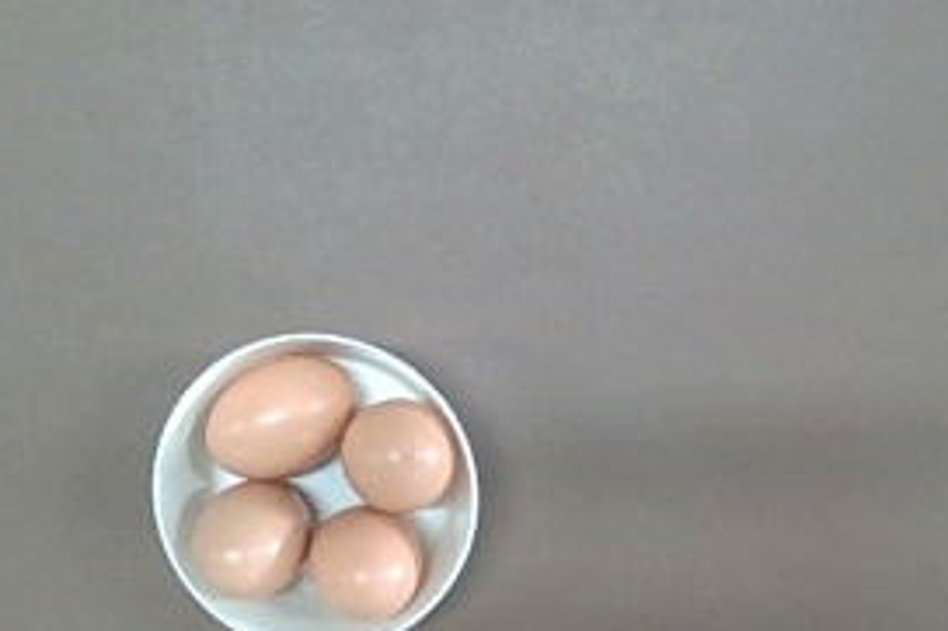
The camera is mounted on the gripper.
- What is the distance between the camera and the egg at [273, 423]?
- Roughly 492 millimetres
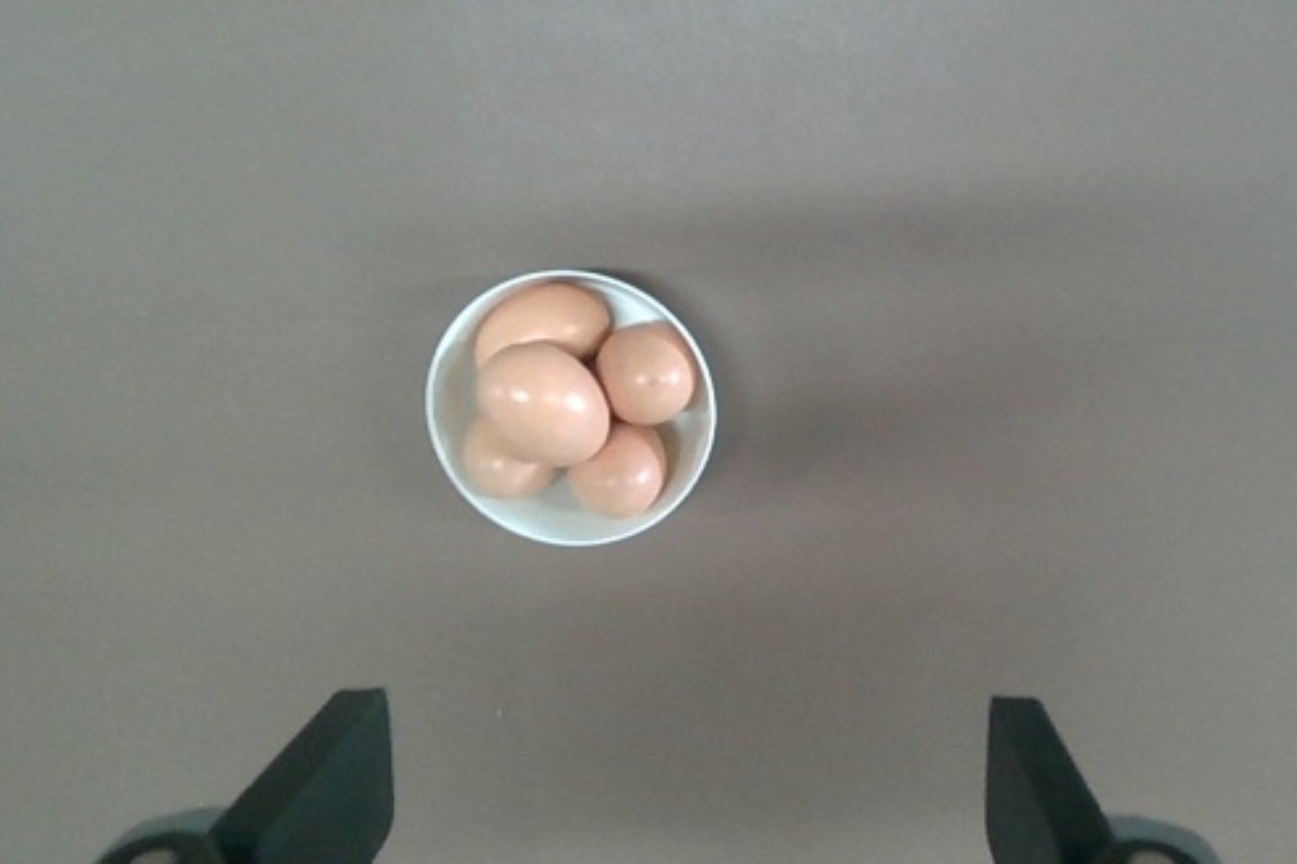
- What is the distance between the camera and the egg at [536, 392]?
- Roughly 395 millimetres
